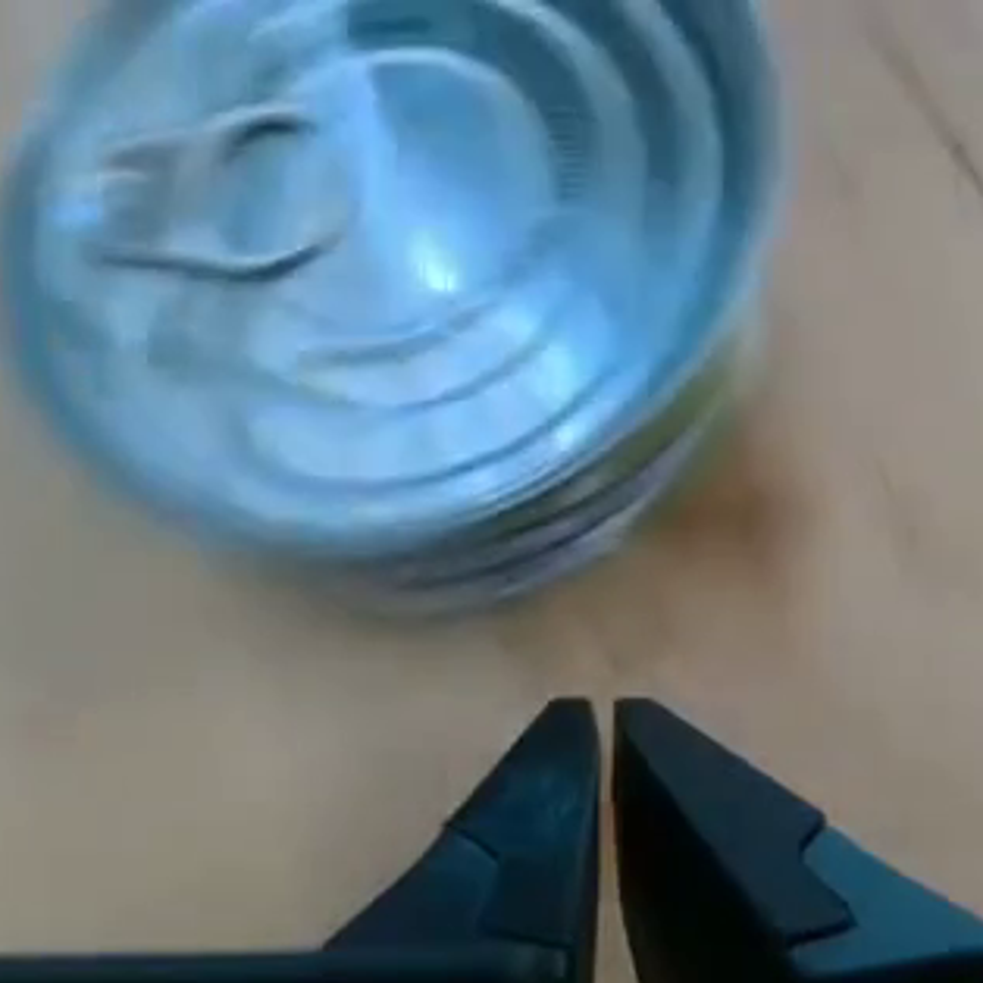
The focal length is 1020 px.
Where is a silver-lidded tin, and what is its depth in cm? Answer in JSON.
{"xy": [383, 217], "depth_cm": 10.6}
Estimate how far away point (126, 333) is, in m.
0.11
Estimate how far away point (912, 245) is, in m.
0.12
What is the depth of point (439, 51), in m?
0.11
